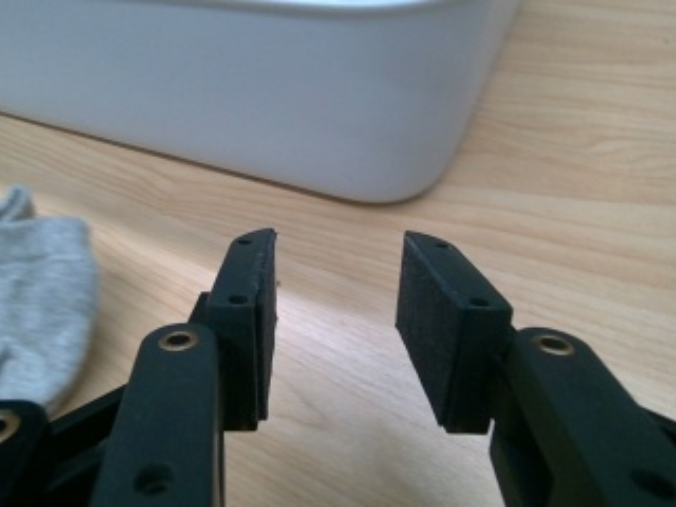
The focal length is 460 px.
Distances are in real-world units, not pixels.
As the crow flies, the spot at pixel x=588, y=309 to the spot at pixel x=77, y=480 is 6 inches.
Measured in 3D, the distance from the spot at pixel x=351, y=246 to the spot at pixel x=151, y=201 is 4 inches.
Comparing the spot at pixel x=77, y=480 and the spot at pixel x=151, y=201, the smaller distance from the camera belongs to the spot at pixel x=77, y=480.
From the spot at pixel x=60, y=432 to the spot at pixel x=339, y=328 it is 4 inches.
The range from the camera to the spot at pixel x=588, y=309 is 6 inches.
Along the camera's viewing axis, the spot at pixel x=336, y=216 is 7 inches out.
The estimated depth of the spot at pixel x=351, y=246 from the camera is 7 inches.
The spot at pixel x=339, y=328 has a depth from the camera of 6 inches.
